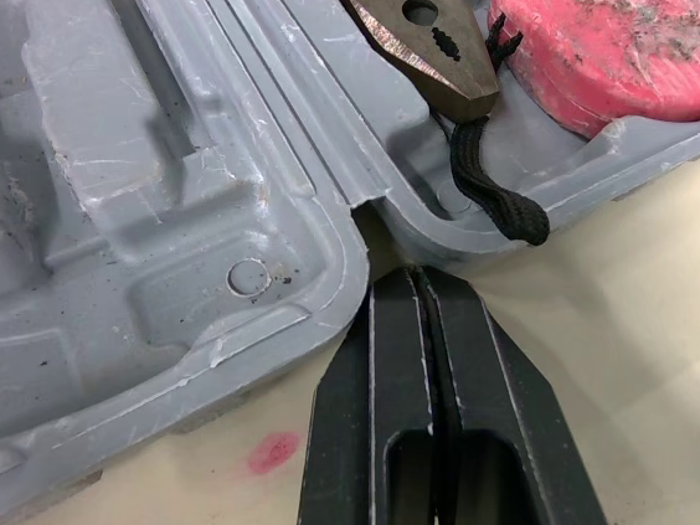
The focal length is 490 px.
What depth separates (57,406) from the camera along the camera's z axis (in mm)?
83

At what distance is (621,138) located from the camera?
0.099 meters

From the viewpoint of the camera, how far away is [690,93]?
102 mm

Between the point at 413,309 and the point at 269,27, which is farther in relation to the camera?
the point at 269,27

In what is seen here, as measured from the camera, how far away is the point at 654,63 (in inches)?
4.15

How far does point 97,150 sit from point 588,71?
10.3 centimetres

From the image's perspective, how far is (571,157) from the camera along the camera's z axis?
0.111m

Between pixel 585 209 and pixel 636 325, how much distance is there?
31mm

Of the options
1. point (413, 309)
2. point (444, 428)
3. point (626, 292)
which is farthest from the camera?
point (626, 292)

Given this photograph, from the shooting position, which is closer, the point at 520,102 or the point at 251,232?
the point at 251,232

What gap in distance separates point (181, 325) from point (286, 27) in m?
0.067

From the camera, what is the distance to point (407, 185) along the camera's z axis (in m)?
0.089

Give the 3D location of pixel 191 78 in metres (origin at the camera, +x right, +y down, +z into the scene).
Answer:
(-0.033, -0.038, 0.102)

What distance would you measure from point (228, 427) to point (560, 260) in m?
0.077

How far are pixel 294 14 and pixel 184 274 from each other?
6.4 centimetres

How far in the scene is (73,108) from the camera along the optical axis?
0.312 feet

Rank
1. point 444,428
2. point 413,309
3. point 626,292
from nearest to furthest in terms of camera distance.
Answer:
point 444,428 < point 413,309 < point 626,292

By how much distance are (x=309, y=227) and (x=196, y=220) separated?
0.085 ft

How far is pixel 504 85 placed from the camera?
0.120 metres

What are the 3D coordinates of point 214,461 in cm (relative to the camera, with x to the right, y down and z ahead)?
(-2.4, 3.5, 8.6)

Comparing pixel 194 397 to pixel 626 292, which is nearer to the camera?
pixel 194 397

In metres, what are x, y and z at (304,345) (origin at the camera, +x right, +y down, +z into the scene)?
(-0.007, 0.012, 0.073)

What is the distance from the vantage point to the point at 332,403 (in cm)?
6.5
